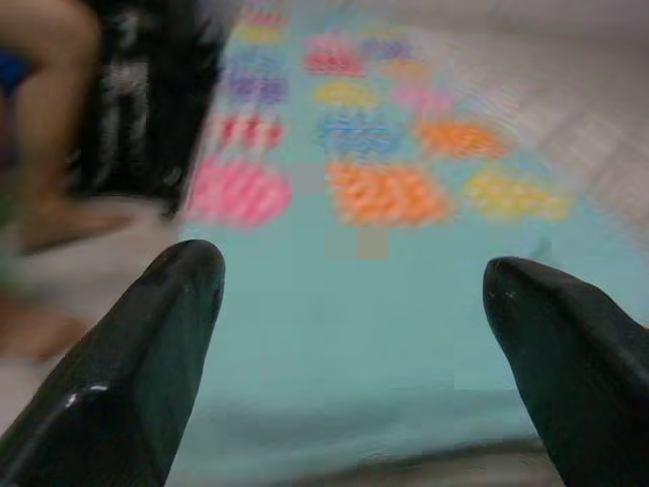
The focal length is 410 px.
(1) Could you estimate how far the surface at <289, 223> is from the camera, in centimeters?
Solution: 42.4 centimeters
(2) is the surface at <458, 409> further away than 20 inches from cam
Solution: No
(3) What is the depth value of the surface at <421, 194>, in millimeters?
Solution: 498 millimeters
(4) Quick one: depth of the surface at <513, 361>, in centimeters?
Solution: 8.8 centimeters
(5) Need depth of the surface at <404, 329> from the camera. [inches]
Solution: 12.8 inches
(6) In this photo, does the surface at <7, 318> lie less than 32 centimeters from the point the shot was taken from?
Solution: No
